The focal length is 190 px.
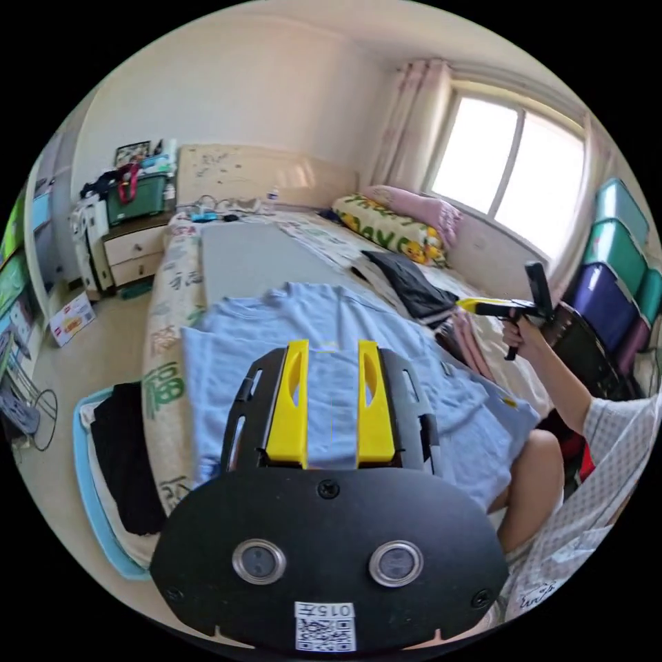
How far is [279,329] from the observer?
40.1 centimetres

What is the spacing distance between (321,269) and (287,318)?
35.5 cm

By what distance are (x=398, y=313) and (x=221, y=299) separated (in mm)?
526

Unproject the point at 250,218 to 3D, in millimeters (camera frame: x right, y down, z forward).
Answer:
(-586, -843, 1163)

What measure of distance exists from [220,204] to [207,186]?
1.219 feet

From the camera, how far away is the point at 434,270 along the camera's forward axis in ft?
4.206

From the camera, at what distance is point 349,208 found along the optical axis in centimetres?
145.9

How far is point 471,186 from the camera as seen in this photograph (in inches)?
50.60

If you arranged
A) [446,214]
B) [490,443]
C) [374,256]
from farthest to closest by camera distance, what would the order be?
[446,214], [374,256], [490,443]

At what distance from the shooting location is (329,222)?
1.543m

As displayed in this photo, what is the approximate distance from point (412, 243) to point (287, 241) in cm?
83.9

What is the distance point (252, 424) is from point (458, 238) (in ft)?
6.580

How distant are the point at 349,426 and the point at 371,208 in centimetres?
165.1

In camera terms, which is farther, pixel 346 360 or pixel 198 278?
pixel 198 278

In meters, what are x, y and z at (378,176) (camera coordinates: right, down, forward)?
(0.511, -1.793, 1.687)

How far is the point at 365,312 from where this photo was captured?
50.9 centimetres

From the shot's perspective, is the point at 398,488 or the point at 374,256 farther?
the point at 374,256

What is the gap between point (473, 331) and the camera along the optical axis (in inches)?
17.88

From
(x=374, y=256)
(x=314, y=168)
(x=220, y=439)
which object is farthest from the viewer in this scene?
(x=314, y=168)

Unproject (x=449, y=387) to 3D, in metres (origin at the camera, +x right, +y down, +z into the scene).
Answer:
(0.264, 0.114, 0.380)

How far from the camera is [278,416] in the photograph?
0.073m

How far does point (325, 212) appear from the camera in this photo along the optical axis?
167.1 centimetres

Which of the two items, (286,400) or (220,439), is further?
(220,439)
